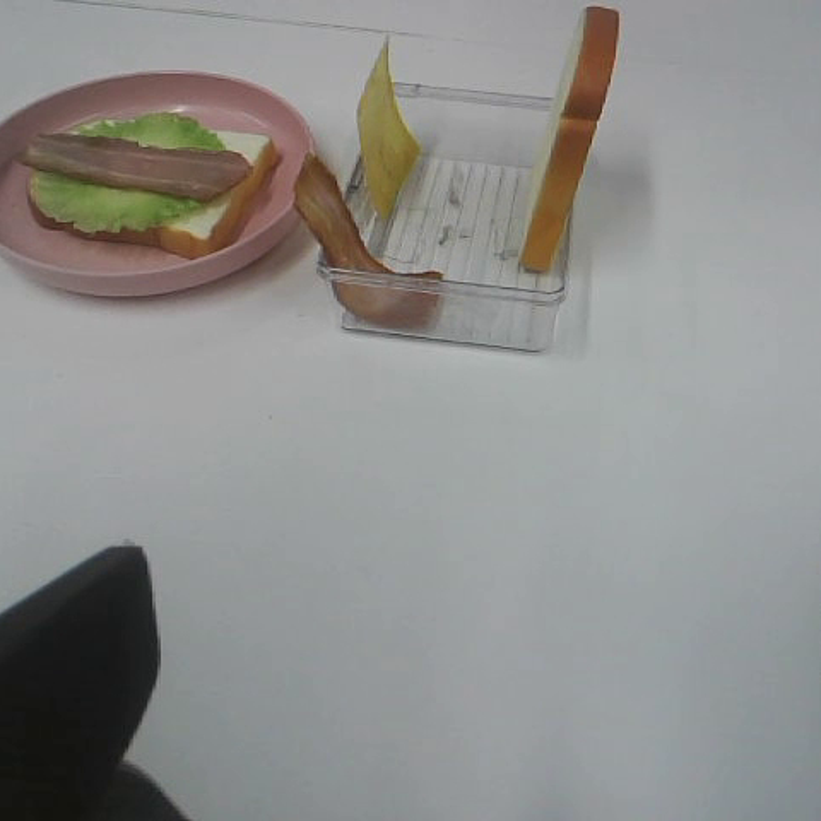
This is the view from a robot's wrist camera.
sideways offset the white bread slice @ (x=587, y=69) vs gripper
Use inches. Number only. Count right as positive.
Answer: 2.1
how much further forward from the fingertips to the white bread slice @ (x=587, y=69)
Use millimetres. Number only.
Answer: 344
